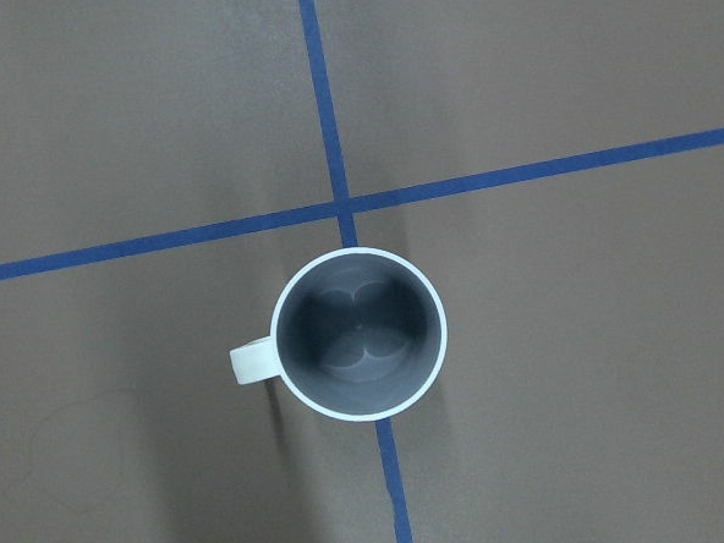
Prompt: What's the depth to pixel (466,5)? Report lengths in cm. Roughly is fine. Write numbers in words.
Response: Thirty-seven centimetres

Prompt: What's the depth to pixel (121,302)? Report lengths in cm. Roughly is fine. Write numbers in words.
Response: Thirty-seven centimetres

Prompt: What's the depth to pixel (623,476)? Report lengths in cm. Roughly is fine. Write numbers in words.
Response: Thirty-six centimetres

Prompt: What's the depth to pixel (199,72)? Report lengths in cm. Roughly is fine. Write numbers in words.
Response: Thirty-seven centimetres

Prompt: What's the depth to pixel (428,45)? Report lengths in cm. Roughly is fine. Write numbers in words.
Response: Thirty-seven centimetres

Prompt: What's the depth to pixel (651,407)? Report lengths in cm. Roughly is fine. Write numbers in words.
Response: Thirty-seven centimetres

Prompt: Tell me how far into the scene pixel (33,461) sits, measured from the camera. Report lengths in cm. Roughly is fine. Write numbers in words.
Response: Thirty-six centimetres

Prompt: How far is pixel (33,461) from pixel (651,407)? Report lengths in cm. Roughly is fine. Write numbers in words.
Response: Forty centimetres

